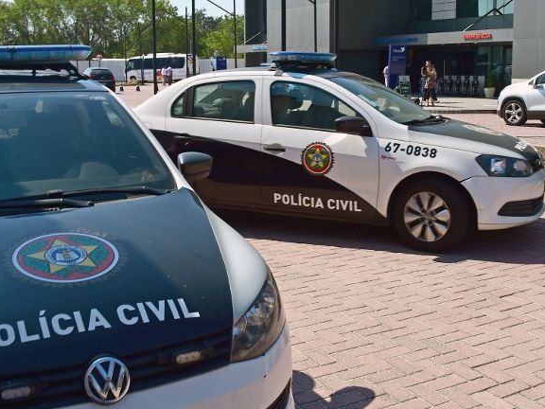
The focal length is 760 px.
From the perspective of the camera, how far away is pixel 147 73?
7102 centimetres

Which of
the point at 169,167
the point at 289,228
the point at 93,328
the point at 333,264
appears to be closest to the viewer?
the point at 93,328

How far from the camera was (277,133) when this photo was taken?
294 inches

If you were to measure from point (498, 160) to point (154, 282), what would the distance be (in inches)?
186

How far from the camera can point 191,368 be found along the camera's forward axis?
8.36ft

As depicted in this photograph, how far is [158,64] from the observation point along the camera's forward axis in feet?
234

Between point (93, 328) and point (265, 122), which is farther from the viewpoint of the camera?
point (265, 122)

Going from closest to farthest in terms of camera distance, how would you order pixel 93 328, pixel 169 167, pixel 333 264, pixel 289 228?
pixel 93 328 < pixel 169 167 < pixel 333 264 < pixel 289 228

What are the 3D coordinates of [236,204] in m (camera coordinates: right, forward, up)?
(-0.37, 7.74, 0.00)

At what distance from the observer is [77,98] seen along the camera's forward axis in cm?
422

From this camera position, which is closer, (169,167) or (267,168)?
(169,167)

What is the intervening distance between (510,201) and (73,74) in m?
3.99

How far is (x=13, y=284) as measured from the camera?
261 centimetres

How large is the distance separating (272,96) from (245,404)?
528cm

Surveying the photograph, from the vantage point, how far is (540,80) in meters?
19.7

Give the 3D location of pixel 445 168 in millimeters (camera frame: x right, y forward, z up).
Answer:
(1530, 6752, 323)

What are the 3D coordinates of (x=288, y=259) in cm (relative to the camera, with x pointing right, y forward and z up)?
(14, 683, -50)

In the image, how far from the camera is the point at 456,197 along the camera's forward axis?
22.2 feet

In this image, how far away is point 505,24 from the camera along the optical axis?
3391 centimetres

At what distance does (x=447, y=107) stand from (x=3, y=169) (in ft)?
82.0

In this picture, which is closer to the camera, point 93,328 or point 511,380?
point 93,328

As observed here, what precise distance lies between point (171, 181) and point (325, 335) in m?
1.73

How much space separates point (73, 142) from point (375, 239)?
421 centimetres
